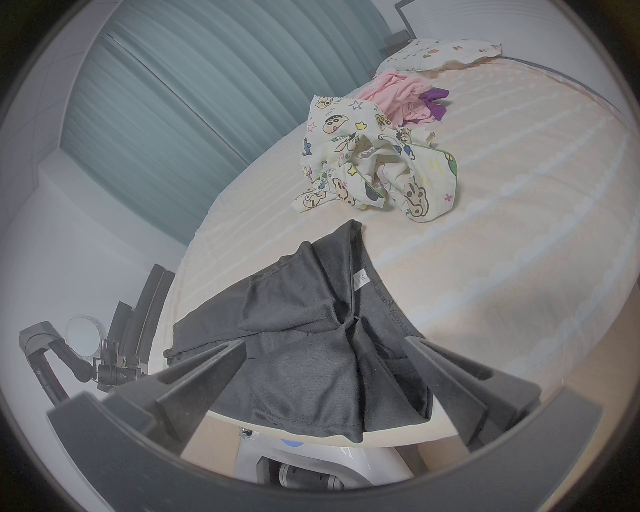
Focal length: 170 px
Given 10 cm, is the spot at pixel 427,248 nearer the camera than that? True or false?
false
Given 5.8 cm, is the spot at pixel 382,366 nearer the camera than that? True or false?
false
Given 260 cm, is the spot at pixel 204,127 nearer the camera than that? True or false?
true
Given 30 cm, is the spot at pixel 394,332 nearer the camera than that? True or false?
true
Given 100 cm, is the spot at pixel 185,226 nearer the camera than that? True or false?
false
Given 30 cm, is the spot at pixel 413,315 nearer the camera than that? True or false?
true
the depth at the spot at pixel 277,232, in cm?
36.0 cm
